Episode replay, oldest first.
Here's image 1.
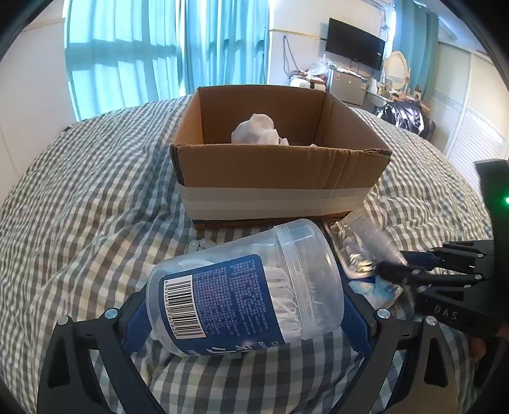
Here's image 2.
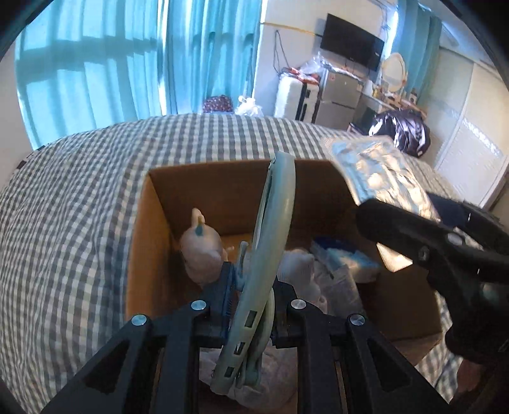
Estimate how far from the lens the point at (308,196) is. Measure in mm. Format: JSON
{"value_mm": 192}
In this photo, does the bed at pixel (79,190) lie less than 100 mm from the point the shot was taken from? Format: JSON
{"value": false}
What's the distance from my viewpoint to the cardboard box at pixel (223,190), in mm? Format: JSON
{"value_mm": 165}
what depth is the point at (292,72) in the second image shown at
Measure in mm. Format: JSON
{"value_mm": 1357}
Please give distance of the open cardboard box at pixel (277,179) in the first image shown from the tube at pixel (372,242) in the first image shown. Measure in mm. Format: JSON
{"value_mm": 116}
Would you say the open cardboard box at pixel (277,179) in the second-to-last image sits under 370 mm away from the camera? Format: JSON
{"value": true}
